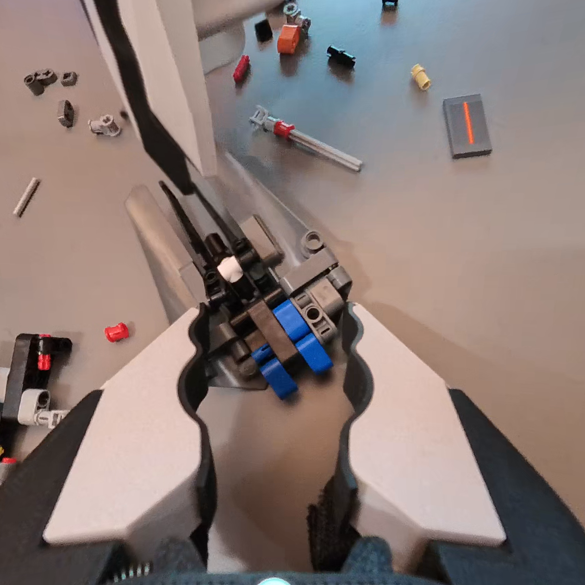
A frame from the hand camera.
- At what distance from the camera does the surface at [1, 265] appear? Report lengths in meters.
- approximately 0.194 m
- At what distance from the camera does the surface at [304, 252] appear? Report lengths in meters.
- approximately 0.151 m
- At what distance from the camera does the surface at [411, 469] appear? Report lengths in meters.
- approximately 0.068 m
